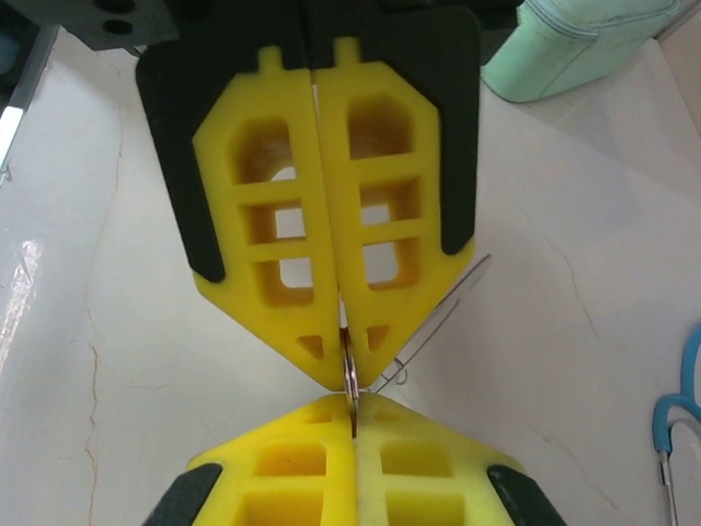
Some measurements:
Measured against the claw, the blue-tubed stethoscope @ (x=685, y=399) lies right.
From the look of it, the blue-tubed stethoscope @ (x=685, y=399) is 349mm from the camera.
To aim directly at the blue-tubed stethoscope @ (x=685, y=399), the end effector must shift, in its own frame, down.
